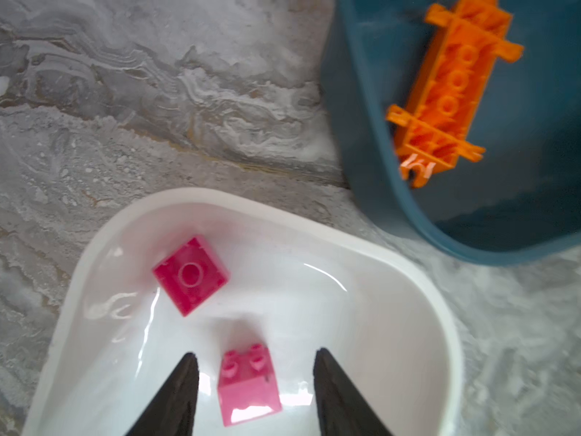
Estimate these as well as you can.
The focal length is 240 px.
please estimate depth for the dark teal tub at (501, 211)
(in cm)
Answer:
Close to 15.9 centimetres.
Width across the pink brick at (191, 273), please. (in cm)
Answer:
About 3.4 centimetres, judging by the image.
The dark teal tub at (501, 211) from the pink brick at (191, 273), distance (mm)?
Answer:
approx 201 millimetres
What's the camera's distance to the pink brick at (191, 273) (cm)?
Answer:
Close to 13.9 centimetres.
